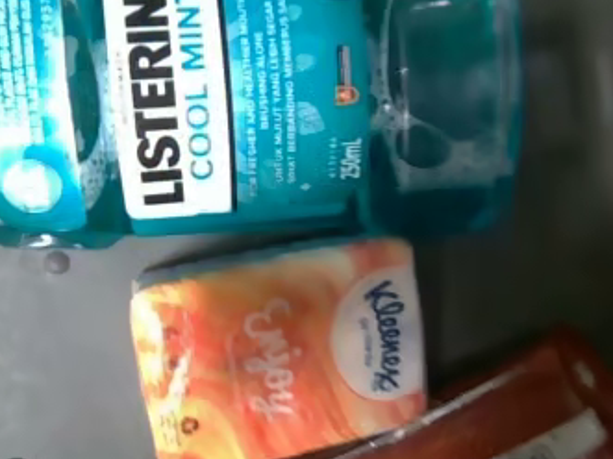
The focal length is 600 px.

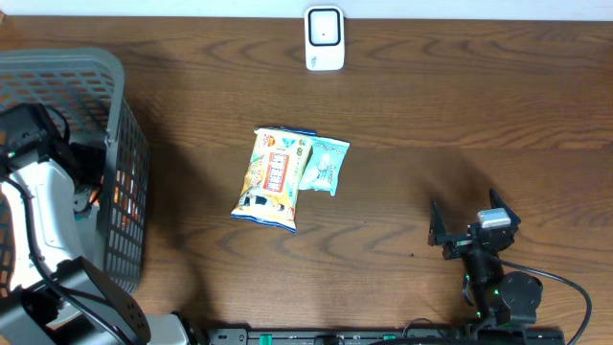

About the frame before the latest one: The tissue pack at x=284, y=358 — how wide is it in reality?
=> 7.4 cm
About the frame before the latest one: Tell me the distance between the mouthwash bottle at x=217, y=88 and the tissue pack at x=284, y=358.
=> 6.7 cm
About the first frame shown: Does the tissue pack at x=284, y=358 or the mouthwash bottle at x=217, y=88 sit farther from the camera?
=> the tissue pack
